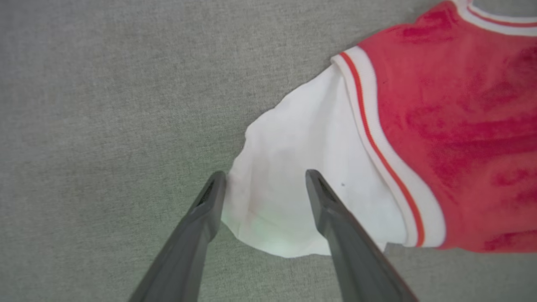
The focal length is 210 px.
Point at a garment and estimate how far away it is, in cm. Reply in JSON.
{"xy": [435, 78], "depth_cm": 13.1}
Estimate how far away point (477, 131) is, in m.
0.130
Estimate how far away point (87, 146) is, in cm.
13.0
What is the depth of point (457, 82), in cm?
13.1
